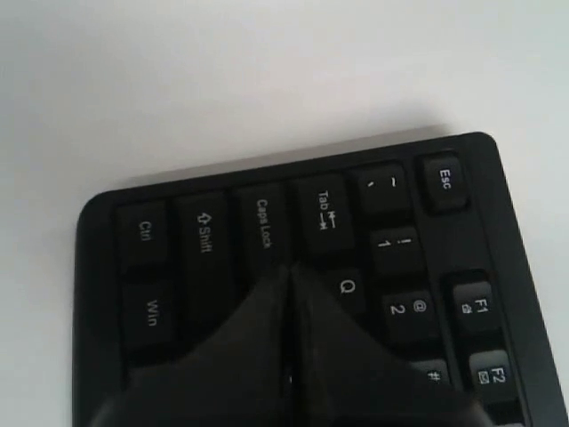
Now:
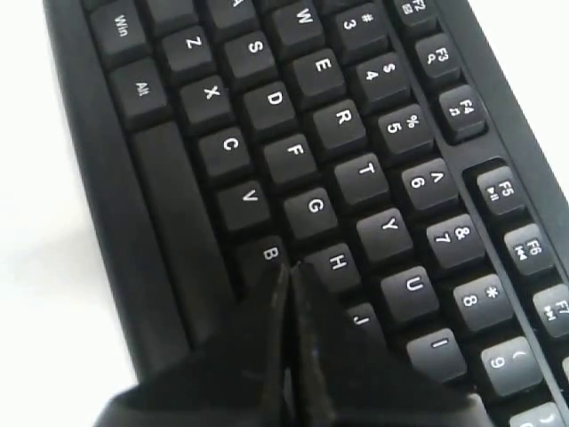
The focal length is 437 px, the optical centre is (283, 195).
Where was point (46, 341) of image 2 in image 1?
out of view
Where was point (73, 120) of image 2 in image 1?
[76, 409]
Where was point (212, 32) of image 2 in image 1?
hidden
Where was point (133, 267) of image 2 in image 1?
out of view
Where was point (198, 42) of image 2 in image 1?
hidden
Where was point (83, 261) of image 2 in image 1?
out of view
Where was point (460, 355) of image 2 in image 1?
out of view
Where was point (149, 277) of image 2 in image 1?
out of view
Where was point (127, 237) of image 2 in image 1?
out of view
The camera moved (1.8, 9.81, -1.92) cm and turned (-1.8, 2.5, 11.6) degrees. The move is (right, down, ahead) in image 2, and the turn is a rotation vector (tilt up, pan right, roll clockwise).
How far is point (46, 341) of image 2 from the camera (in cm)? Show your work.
Same point in image 1: out of view, so can't triangulate
Depth by eye ≈ 15.2 cm
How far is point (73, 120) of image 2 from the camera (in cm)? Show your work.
Same point in image 1: (76, 409)
Lens distortion: small
Corrected for the turn = (76, 409) rotated by (1.8, -2.5, -11.6) degrees = (102, 435)
Parallax in y = 435 − 120 = 315 px
Pixels from centre = 435 − 195 = 240 px
Depth = (focal length × move down − pixels from centre × move ahead) ÷ parallax = (437 × 9.81 − 240 × (-1.92)) ÷ 315 = (4286.97 − (-460.8)) ÷ 315 = 4747.77 ÷ 315 = 15.1 cm
